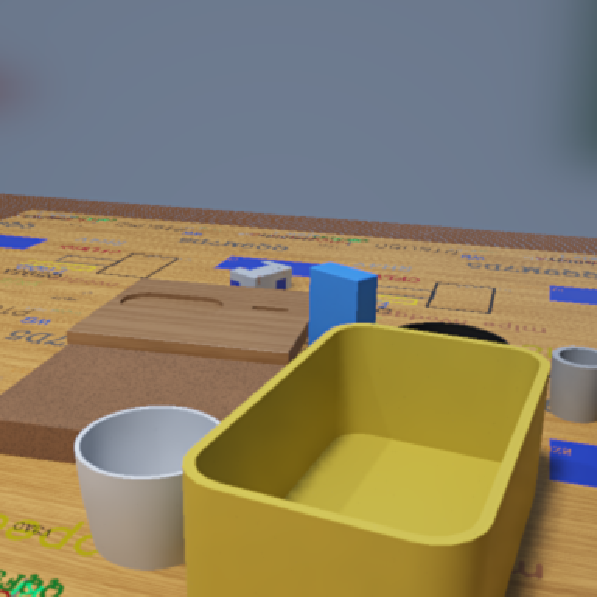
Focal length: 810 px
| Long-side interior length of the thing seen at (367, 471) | 19.4 cm |
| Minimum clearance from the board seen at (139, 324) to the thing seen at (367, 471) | 11.2 cm |
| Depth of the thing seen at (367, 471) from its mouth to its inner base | 7.1 cm |
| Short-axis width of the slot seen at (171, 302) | 4.6 cm |
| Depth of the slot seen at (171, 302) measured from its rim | 0.4 cm |
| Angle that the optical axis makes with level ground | 18° |
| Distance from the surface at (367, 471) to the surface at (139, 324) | 27.2 cm |
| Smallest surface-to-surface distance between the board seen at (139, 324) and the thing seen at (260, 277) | 0.7 cm |
